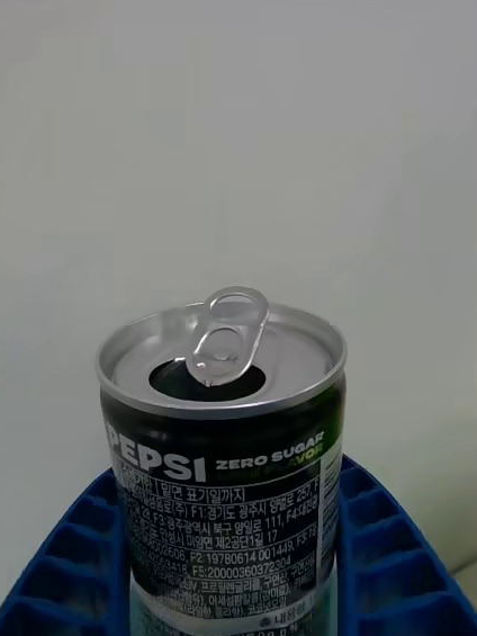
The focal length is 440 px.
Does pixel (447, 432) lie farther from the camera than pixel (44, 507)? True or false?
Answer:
true
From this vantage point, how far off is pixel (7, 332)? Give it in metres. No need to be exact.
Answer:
0.18 m
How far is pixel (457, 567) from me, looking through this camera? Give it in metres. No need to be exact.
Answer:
0.41 m
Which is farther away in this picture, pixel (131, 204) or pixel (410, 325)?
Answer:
pixel (410, 325)
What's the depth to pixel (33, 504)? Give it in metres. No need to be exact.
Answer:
0.21 m
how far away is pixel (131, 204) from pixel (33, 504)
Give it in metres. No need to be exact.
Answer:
0.15 m
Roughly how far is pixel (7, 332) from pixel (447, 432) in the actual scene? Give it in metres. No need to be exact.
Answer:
0.30 m
